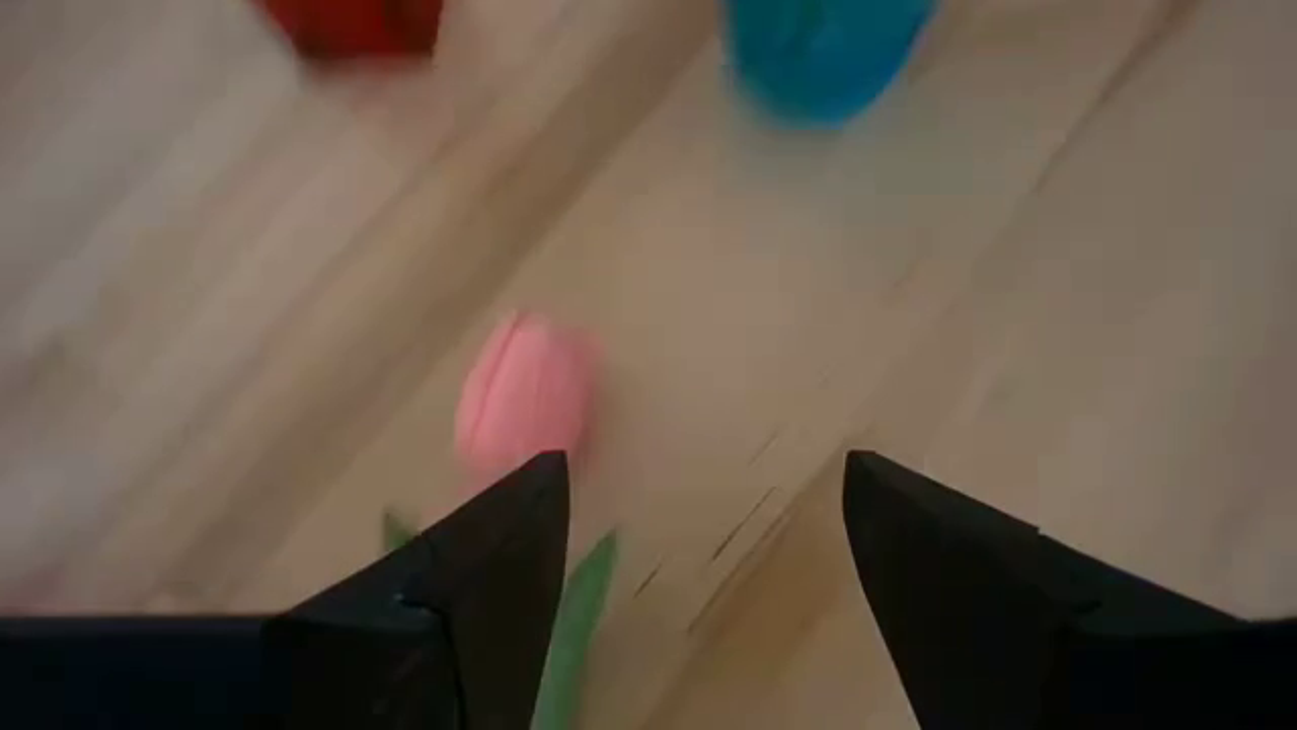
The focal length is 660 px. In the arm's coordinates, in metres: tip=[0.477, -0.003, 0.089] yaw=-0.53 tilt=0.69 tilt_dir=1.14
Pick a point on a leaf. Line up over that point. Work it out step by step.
Leaf: at (578, 621)
Where the gripper would land: (713, 531)
Error right in the picture: about -0.038 m
Error up in the picture: about -0.024 m
Picture right, in the arm's axes = (cos(yaw), sin(yaw)) = (cos(-0.53), sin(-0.53)) = (0.863, -0.506)
Picture up, in the arm's axes = (-sin(yaw), cos(yaw)) = (0.506, 0.863)
Move = error right * picture right + error up * picture up = -0.038 * (0.863, -0.506) + (-0.024) * (0.506, 0.863) = (-0.045, -0.001) m
Target = tip + move = (0.477, -0.003) + (-0.045, -0.001) = (0.432, -0.004) m
Distance to move = sqrt((-0.045)^2 + (-0.001)^2) = 0.045 m
Already lined up (within 0.02 m)? 0.045 >= 0.02, so no
